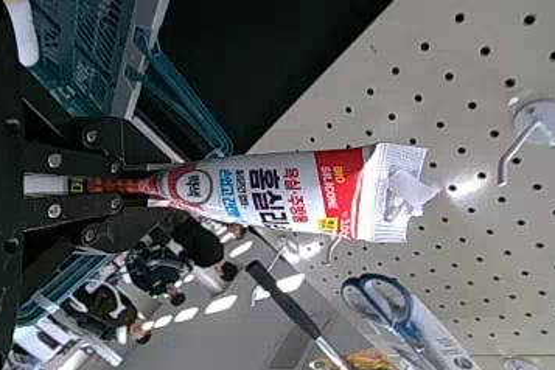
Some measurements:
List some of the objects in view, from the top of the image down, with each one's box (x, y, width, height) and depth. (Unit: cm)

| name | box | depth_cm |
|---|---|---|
| teal plastic basket | [30, 0, 105, 117] | 32.1 |
| metal pegboard hook | [250, 235, 50, 73] | 49.5 |

